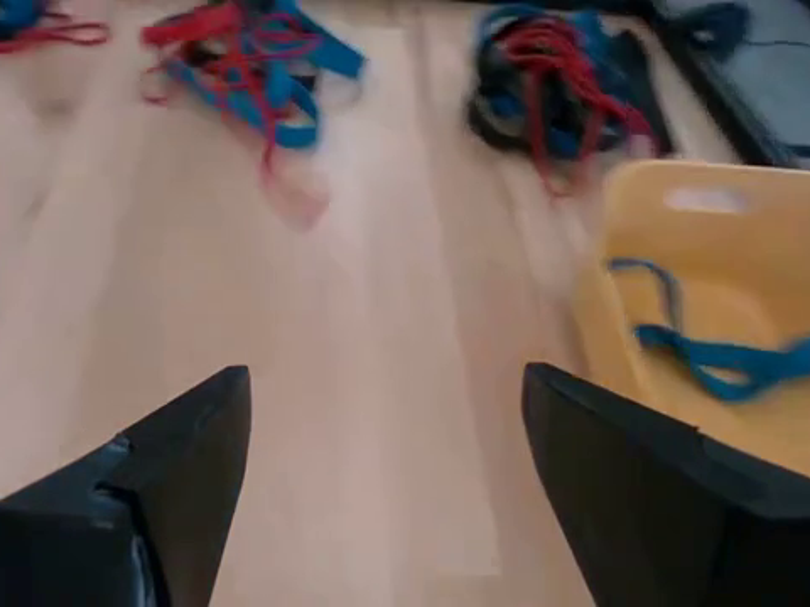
[request] How big is the gap between the gripper tips and the yellow basket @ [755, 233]? In cm, please. Round it.
[reply] 29 cm.
